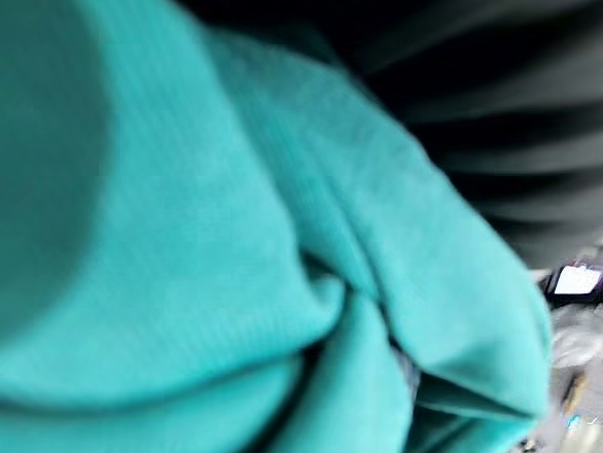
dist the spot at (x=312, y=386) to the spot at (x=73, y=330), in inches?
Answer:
1.4
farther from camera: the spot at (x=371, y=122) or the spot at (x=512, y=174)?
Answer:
spot at (x=512, y=174)
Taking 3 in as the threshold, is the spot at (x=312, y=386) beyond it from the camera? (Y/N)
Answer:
N
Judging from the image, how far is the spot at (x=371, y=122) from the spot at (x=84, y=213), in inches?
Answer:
1.7
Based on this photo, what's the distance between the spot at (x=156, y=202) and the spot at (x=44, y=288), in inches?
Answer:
0.7
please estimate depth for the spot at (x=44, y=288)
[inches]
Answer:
1.5
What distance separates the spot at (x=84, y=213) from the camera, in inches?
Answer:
1.5
